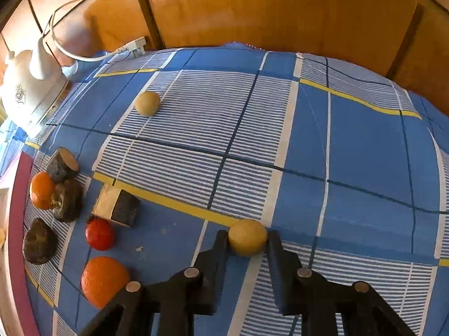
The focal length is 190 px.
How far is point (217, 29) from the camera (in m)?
0.212
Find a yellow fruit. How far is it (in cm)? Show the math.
Pixel: (246, 234)
Edge pixels: (234, 250), (260, 223)
Apparent size = √((260 − 234)² + (250 − 223)²) = 37 px
True size ≈ 2.2 cm
Distance from the camera = focal length × true size / apparent size = 190 × 2.2 / 37 = 11.3 cm
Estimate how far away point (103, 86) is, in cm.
20.3
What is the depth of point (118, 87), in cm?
19.6
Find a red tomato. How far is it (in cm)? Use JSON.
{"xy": [98, 230], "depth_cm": 10.8}
